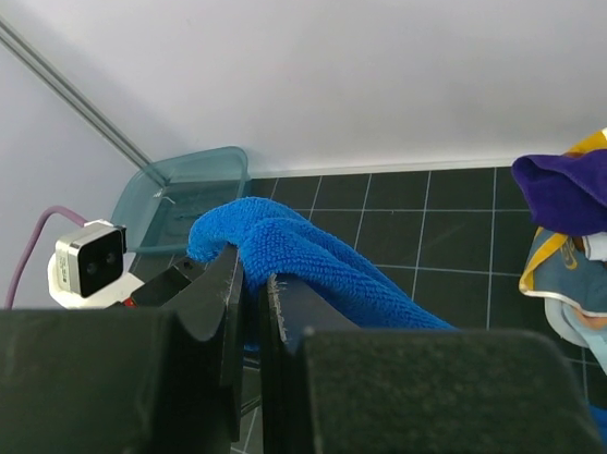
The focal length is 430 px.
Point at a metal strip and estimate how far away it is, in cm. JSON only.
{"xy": [4, 34], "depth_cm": 81.1}
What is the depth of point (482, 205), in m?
0.686
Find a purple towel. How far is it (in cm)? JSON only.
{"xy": [565, 187], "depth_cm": 49.3}
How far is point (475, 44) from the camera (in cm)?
56.5
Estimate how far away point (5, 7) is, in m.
0.775
